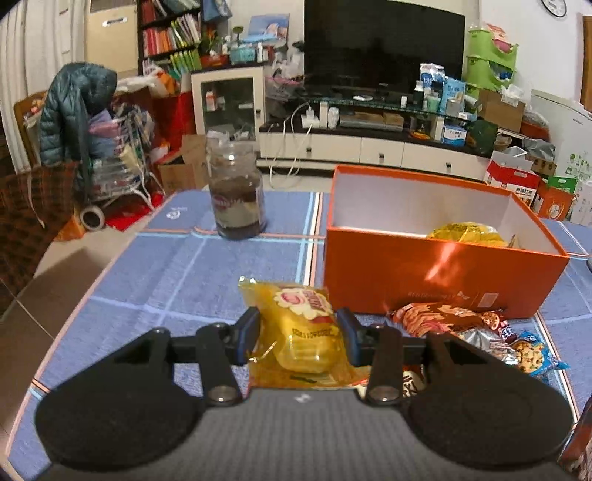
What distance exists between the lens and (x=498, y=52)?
45.46 inches

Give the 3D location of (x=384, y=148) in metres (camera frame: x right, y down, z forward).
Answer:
(0.439, -0.535, 1.422)

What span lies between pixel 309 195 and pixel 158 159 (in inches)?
51.24

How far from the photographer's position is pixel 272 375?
0.405ft

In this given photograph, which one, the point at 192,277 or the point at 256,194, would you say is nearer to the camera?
the point at 192,277

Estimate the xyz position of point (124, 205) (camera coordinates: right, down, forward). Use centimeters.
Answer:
(-96.8, -21.5, 123.4)

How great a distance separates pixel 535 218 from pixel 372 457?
0.39m

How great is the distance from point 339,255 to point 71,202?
3.756 feet

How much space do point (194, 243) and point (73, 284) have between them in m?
0.95

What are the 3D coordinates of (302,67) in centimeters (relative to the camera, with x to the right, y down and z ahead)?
(-1.9, -115.0, 152.3)

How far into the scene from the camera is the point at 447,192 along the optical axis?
360 mm

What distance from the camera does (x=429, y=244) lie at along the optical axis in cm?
22.4

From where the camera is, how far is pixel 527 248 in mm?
292

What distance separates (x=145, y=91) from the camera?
1.15 meters

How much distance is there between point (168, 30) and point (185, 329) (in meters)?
2.25

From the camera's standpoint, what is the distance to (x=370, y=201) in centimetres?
38.6

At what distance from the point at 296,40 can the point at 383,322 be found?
2.10m

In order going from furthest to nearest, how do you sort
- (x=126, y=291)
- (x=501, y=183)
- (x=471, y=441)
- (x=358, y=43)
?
1. (x=358, y=43)
2. (x=501, y=183)
3. (x=126, y=291)
4. (x=471, y=441)

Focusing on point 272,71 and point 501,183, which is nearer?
point 501,183

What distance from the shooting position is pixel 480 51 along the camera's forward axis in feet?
3.99

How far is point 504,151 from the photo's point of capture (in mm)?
1317

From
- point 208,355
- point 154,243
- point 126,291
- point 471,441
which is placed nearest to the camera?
point 471,441
